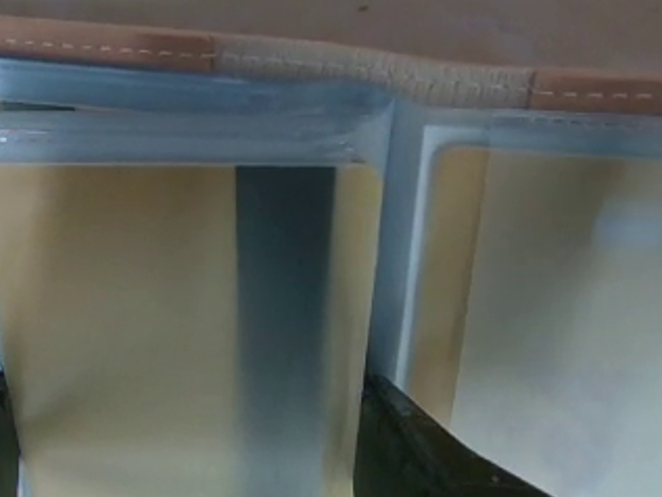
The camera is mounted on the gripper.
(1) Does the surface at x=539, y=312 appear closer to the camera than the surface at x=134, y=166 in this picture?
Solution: No.
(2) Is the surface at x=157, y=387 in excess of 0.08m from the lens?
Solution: Yes.
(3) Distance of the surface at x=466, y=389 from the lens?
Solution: 0.148m.
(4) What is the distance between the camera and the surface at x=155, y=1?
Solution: 0.145m.
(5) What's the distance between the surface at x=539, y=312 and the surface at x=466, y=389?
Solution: 0.018m.
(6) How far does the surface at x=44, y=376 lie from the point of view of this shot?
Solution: 0.130m.
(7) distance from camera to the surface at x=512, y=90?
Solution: 0.131m.
